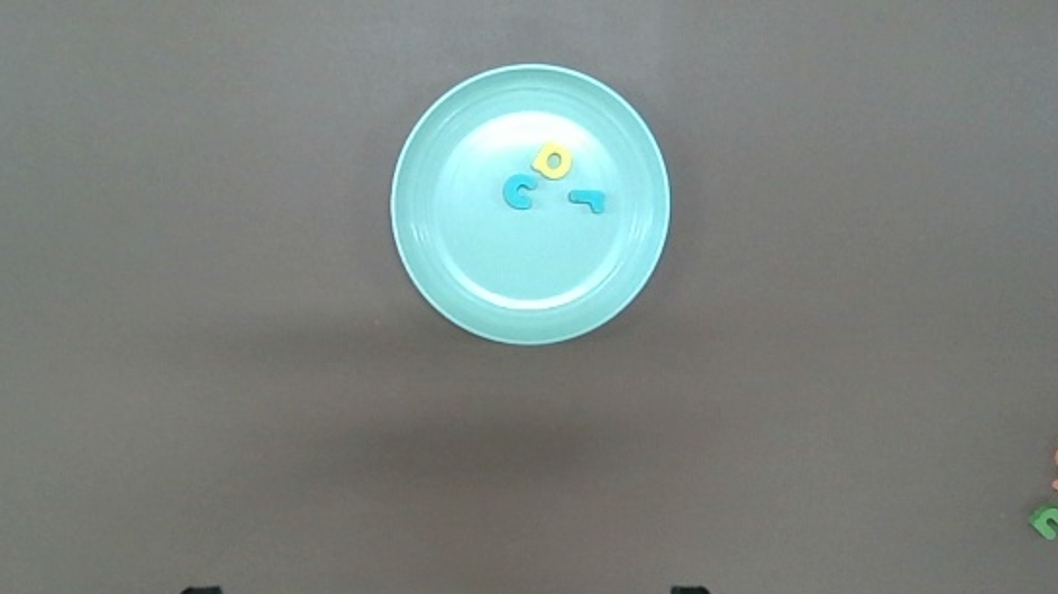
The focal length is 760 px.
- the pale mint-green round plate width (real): 195 mm.
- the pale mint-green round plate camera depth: 545 mm.
